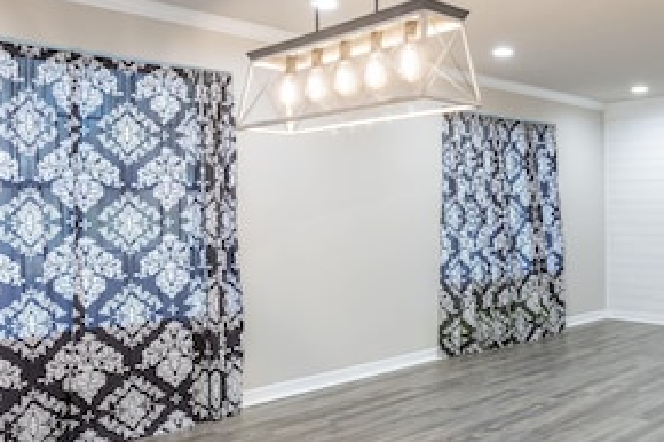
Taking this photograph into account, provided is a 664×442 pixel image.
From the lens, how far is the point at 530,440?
417 centimetres

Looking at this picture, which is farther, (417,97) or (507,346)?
(507,346)

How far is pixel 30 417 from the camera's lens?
420 centimetres

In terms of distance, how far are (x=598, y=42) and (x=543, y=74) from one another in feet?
4.52

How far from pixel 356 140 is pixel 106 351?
8.56ft

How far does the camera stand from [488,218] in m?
6.95

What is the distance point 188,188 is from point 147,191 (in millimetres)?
286

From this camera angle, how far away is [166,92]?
4.74 metres

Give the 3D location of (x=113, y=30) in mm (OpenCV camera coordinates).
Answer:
(-1384, -1233, 4548)

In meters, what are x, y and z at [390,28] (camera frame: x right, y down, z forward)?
(0.23, -0.72, 2.48)

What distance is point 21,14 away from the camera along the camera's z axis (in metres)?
4.23

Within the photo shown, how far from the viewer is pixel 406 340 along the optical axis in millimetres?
6259

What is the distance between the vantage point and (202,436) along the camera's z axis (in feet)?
15.0

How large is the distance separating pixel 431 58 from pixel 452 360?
4491mm

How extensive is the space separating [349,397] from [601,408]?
190cm

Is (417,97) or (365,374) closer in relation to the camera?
(417,97)

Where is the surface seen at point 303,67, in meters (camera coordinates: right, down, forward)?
(-0.11, -0.67, 2.94)

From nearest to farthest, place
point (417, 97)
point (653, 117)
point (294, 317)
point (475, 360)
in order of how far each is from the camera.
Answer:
point (417, 97)
point (294, 317)
point (475, 360)
point (653, 117)

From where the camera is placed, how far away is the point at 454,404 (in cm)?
503

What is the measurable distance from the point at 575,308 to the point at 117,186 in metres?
5.76

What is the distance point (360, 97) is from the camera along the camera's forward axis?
105 inches

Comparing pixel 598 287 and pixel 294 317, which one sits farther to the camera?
pixel 598 287

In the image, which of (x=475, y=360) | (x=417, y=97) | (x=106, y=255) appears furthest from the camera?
(x=475, y=360)
